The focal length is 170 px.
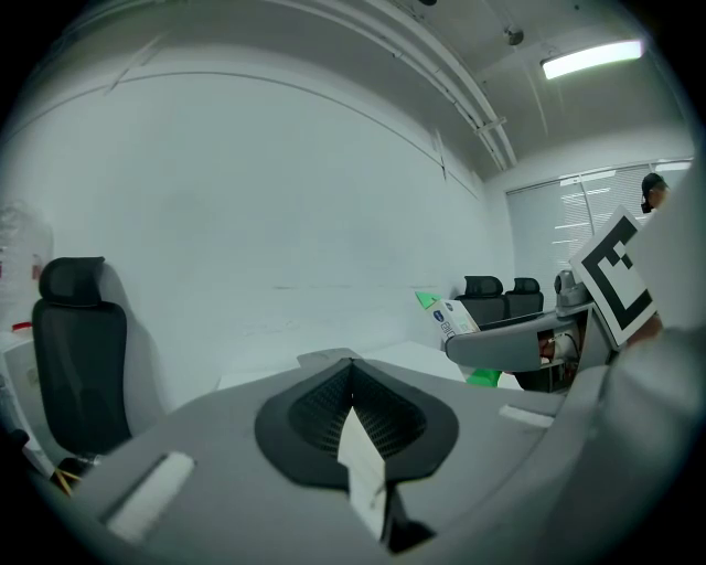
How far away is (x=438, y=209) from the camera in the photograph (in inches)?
46.36

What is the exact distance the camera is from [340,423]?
0.282ft

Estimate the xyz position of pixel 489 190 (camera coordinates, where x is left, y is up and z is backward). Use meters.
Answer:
(-2.173, 1.441, -2.046)

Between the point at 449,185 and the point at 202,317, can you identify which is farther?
the point at 449,185

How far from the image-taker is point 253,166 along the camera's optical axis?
52.6cm

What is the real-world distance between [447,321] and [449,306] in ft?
0.07

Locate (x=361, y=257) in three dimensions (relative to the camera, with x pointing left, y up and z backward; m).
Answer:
(-0.035, 0.105, -0.780)

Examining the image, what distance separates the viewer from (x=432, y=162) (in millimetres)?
1216

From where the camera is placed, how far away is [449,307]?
155mm

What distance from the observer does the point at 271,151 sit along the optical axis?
22.08 inches

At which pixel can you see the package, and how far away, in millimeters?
(447, 319), 144 millimeters

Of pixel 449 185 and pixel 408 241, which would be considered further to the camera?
pixel 449 185

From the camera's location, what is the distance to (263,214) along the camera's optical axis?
0.56 m

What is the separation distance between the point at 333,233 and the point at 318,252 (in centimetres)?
11.3

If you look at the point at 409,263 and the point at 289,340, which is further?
the point at 409,263

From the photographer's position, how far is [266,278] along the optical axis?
1.851ft

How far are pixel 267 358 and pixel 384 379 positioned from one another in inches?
24.70

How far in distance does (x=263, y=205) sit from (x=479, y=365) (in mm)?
724
